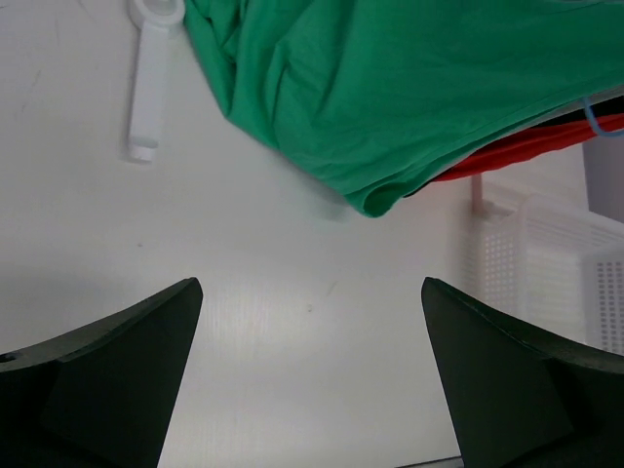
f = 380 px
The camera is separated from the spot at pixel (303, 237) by 0.49 metres.
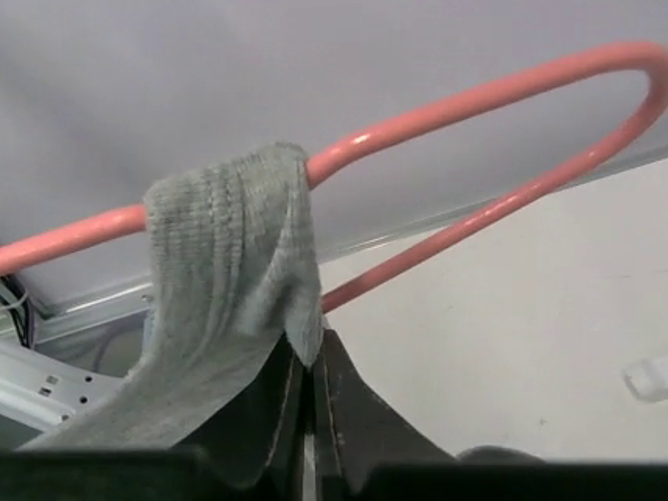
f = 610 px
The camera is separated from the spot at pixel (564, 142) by 0.73 metres.
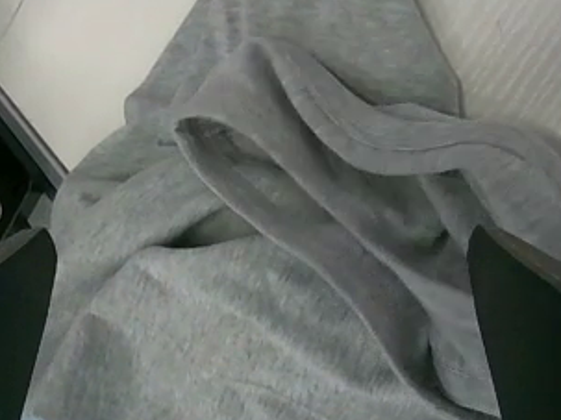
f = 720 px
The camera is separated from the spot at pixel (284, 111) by 0.27 metres.
